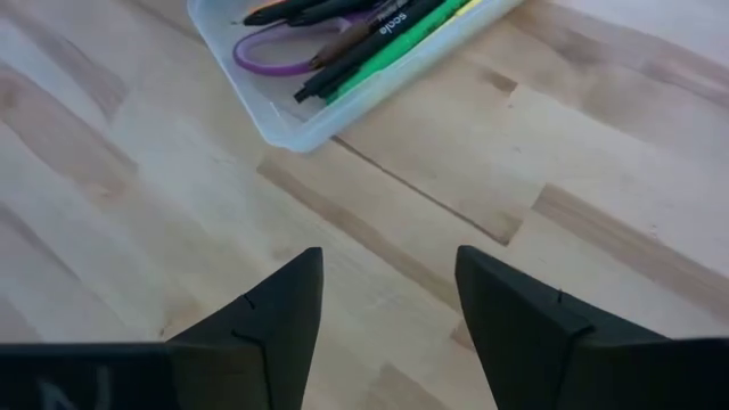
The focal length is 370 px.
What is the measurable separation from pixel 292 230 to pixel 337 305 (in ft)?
0.18

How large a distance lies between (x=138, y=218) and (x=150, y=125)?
6.9 cm

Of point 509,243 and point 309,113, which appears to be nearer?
point 509,243

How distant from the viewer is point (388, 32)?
22.3cm

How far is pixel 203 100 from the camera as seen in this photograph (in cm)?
26.5

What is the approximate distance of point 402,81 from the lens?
0.23 meters

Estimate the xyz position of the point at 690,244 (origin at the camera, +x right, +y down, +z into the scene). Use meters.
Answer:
(0.164, 0.020, 0.185)

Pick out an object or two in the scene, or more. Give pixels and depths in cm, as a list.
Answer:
- green pen [424, 27]: 22.3 cm

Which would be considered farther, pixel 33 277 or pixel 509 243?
pixel 33 277

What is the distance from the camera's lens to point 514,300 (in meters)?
0.07

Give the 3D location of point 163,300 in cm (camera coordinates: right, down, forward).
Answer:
(-13.0, 6.2, 24.0)

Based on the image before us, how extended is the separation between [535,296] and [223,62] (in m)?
0.26

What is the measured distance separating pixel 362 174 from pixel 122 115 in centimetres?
19.5

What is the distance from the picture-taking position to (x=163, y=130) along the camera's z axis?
0.27 m

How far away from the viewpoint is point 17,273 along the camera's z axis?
26.8cm

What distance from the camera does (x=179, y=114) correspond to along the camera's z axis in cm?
26.7

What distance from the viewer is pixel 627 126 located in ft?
0.66

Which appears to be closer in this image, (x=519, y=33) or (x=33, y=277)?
(x=519, y=33)
